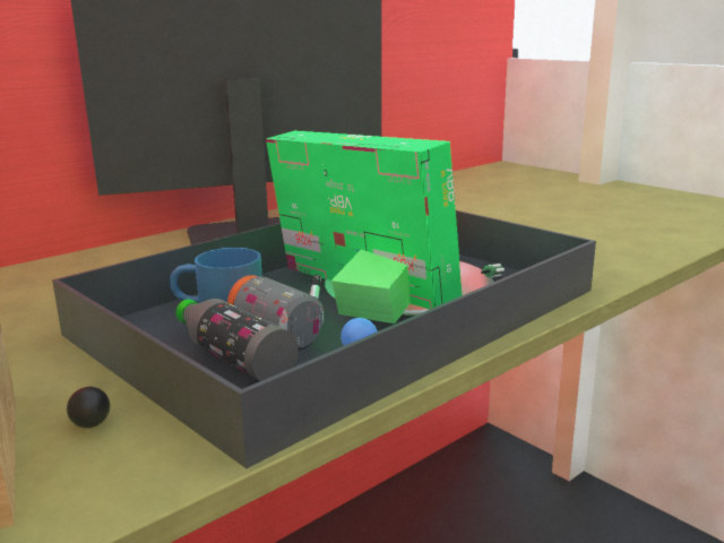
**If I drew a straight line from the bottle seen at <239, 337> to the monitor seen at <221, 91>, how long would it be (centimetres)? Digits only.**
58.3

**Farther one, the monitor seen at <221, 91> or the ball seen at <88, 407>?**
monitor

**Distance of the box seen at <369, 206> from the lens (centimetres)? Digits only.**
88.7

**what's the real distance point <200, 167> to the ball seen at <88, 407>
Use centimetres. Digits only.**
63.0

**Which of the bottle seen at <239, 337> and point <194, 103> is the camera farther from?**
point <194, 103>

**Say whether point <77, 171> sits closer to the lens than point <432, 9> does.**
yes

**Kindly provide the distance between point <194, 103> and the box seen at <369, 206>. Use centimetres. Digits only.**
45.8

